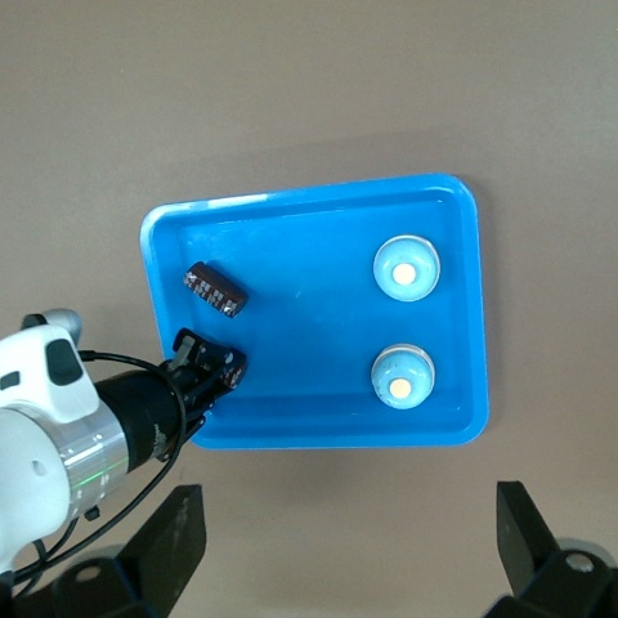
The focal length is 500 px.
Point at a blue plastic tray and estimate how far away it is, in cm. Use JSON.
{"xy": [312, 328], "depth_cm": 52.0}
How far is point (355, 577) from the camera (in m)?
0.588
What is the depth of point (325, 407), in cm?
53.8
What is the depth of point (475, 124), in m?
0.451
